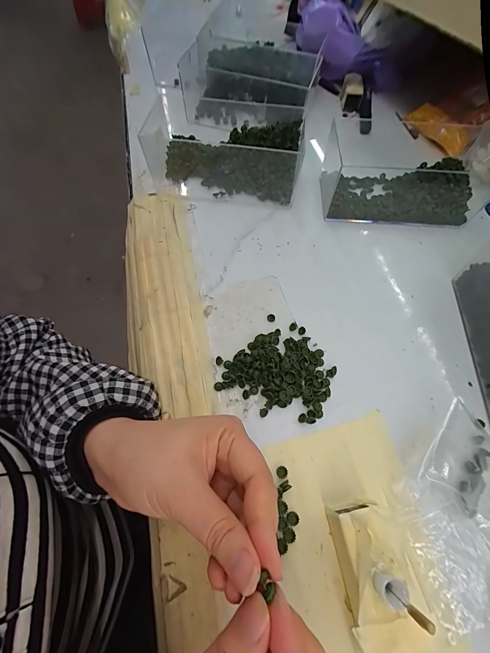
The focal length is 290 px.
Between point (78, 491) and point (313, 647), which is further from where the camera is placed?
point (78, 491)

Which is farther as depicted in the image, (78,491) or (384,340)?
(384,340)

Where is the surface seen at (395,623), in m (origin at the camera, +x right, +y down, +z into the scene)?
(0.087, 0.172, 0.168)

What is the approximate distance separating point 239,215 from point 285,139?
0.105m

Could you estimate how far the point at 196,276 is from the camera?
313 mm

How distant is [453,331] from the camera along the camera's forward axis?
0.293 meters

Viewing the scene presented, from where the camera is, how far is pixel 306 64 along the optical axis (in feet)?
1.352

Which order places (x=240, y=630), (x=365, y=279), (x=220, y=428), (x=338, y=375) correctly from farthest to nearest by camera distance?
(x=365, y=279)
(x=338, y=375)
(x=220, y=428)
(x=240, y=630)

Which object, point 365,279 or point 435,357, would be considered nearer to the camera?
point 435,357

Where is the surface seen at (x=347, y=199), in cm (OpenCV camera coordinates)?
(12.7, -15.7, 35.9)

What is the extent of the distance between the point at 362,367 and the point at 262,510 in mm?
171

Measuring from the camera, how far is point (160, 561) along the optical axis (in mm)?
204

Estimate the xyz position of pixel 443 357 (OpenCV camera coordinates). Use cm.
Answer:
(19.1, 3.0, 28.0)

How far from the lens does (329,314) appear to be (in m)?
0.298

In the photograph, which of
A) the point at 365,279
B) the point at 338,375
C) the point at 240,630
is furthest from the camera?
the point at 365,279

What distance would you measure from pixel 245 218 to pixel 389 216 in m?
0.172

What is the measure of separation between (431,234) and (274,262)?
0.192 meters

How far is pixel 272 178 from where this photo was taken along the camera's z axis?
35.6 cm

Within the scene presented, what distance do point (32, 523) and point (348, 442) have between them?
9.09 inches

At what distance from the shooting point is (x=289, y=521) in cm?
21.4

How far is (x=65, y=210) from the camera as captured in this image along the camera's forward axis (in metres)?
1.327

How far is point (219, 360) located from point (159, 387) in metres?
0.057

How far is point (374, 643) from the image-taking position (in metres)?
0.164
